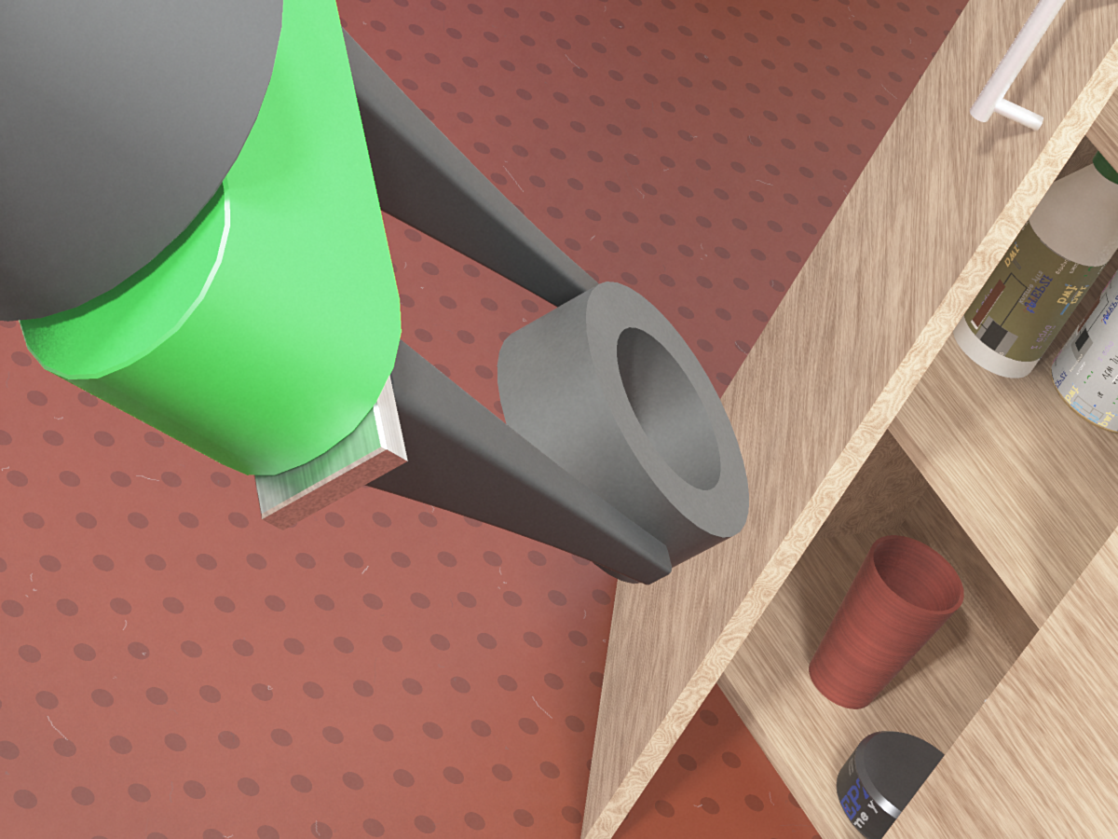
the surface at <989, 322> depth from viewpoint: 205 cm.
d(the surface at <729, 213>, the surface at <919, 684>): 51 cm.
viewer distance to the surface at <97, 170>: 42 cm.
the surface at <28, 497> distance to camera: 198 cm.
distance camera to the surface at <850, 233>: 193 cm.
